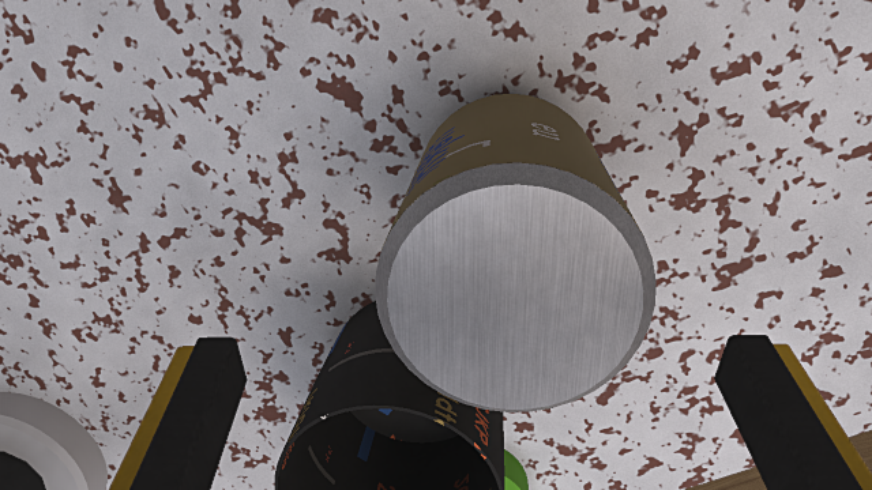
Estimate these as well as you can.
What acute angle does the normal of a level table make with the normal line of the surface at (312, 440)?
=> about 89 deg
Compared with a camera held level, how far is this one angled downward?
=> about 66 deg
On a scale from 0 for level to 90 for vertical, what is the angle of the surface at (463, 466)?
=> about 89 deg
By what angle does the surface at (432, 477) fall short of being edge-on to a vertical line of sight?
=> about 1 deg
